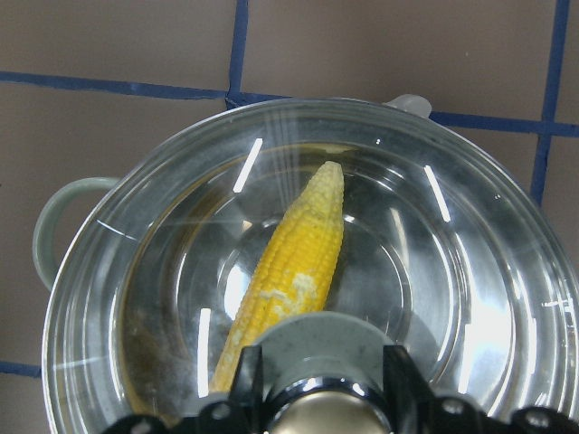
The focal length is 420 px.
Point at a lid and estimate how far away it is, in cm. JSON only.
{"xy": [453, 264], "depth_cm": 27.2}
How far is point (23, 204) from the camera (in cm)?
34.3
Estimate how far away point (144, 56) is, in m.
0.331
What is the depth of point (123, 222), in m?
0.207
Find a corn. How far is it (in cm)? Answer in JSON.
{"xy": [290, 282], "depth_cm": 23.9}
